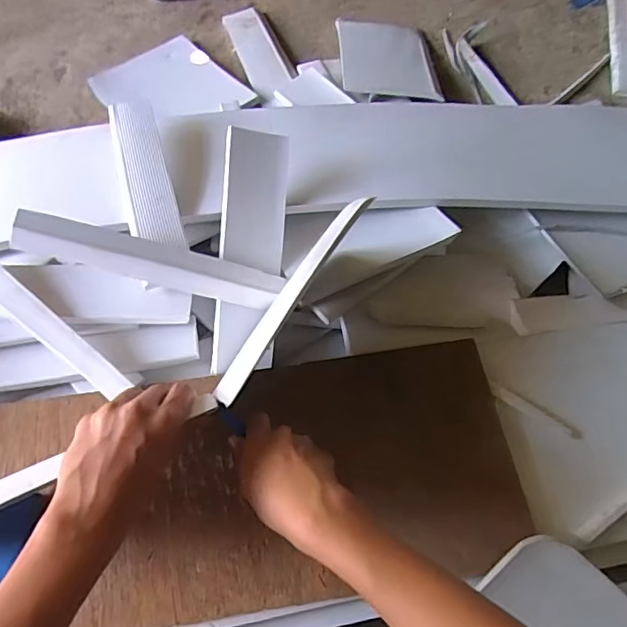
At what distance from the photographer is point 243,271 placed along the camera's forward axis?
22.56 inches

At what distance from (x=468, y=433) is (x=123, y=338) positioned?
377mm

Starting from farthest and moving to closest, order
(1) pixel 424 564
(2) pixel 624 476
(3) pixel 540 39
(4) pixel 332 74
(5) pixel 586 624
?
(3) pixel 540 39
(4) pixel 332 74
(2) pixel 624 476
(5) pixel 586 624
(1) pixel 424 564

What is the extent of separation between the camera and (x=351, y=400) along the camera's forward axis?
0.546m

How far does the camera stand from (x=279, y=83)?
830mm

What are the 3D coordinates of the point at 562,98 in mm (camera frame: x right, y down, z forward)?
(408, -352, 851)

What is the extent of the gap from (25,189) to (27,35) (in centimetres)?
42.0

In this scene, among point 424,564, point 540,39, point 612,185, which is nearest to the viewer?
point 424,564

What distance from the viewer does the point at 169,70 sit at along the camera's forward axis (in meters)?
0.848

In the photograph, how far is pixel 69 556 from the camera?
292 mm

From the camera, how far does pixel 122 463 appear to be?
1.076ft

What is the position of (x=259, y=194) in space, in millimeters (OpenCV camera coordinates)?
(-63, -138, 604)

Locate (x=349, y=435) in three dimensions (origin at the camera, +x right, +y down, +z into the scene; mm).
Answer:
(37, 124, 529)

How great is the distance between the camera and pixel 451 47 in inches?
35.14

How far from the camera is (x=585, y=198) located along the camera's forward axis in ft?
2.231

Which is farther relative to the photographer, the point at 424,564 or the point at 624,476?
the point at 624,476

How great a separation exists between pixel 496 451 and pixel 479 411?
4.1cm

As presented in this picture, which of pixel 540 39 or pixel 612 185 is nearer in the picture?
pixel 612 185

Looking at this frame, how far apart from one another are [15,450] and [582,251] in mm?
691

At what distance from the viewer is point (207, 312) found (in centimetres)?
58.3

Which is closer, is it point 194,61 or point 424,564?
point 424,564

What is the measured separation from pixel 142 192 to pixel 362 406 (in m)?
0.351

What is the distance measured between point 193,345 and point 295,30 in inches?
24.90
